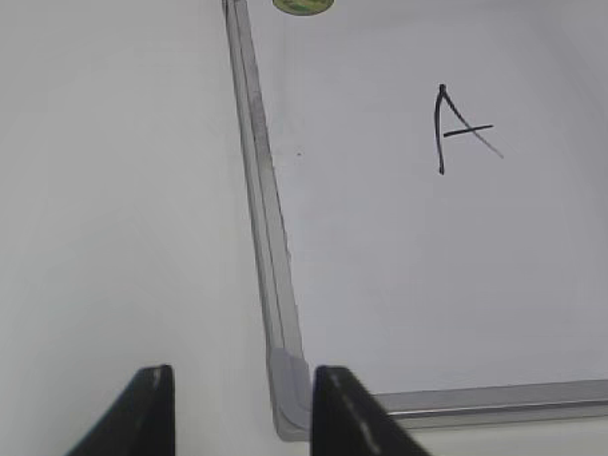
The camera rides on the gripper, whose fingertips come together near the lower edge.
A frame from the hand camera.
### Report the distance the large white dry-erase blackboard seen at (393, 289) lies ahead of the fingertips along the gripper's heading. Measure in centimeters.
26.3

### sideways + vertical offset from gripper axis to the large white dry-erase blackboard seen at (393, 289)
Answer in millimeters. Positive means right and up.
[101, -95]

